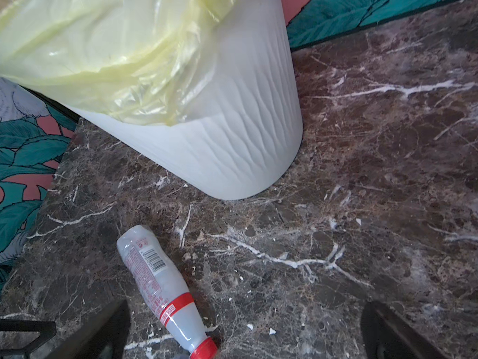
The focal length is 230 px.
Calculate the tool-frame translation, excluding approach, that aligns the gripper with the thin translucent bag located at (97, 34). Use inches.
left by 3.3 inches and up by 3.8 inches

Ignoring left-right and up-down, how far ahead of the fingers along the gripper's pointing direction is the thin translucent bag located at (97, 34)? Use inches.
3.5 inches

